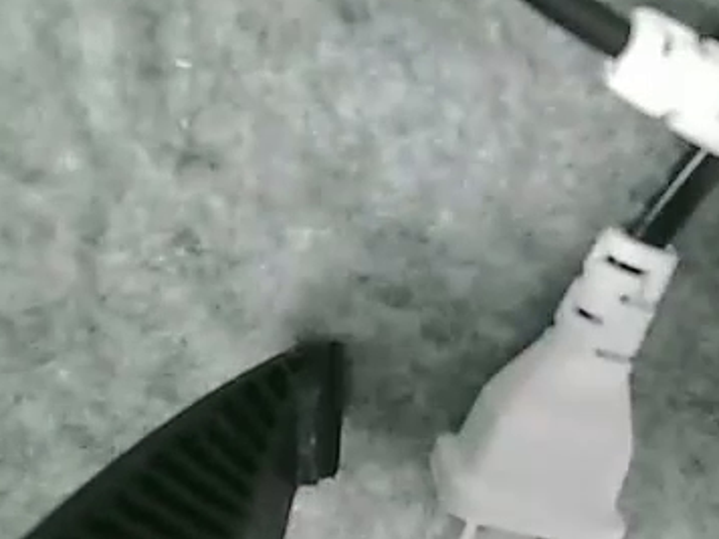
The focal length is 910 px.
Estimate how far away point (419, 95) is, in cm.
10.1
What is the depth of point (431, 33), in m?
0.098
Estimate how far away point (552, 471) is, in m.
0.110
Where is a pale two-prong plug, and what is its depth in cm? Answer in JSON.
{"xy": [546, 447], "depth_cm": 10.9}
